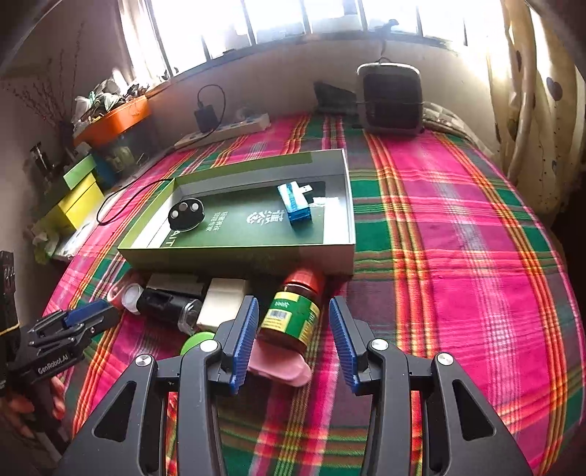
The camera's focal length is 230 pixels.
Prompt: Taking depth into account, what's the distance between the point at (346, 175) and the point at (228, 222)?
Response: 13.3 cm.

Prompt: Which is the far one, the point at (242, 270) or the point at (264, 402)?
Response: The point at (242, 270).

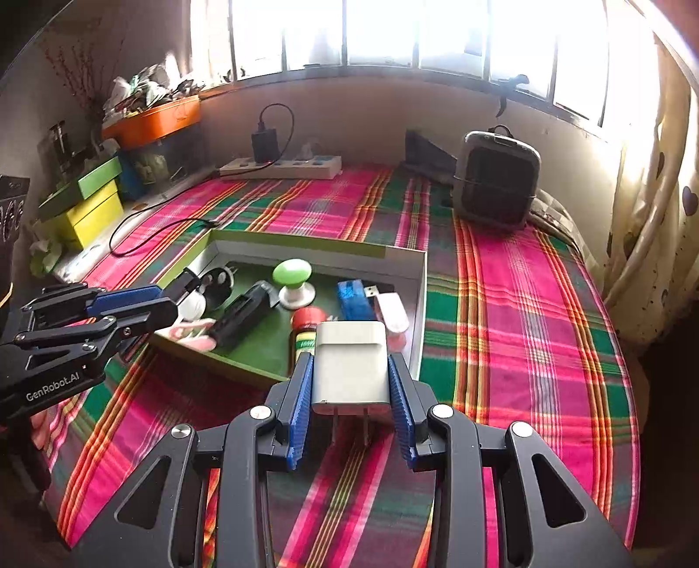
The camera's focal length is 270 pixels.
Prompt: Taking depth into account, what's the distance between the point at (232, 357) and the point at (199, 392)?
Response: 4.1 cm.

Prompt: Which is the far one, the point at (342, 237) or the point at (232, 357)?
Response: The point at (342, 237).

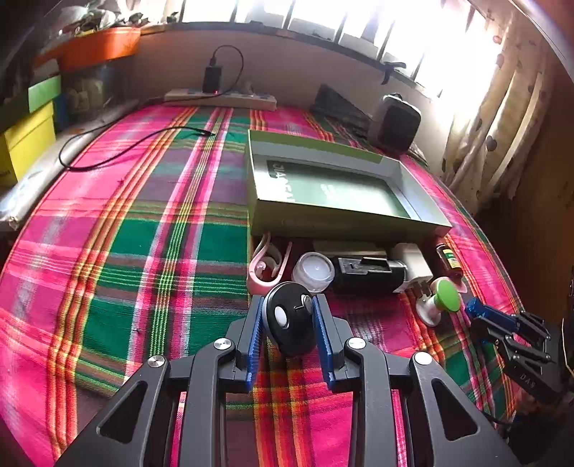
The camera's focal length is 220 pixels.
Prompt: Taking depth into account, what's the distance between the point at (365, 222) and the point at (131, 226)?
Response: 20.0 cm.

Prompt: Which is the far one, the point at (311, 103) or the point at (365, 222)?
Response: The point at (311, 103).

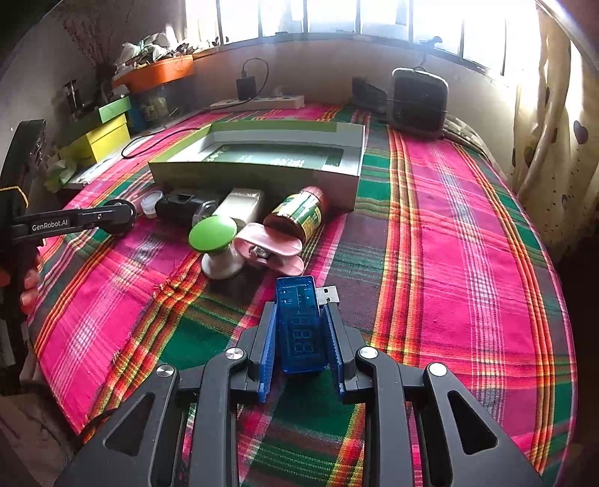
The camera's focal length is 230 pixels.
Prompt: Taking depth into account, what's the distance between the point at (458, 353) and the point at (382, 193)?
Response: 16.5 cm.

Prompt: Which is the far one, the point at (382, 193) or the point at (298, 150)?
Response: The point at (298, 150).

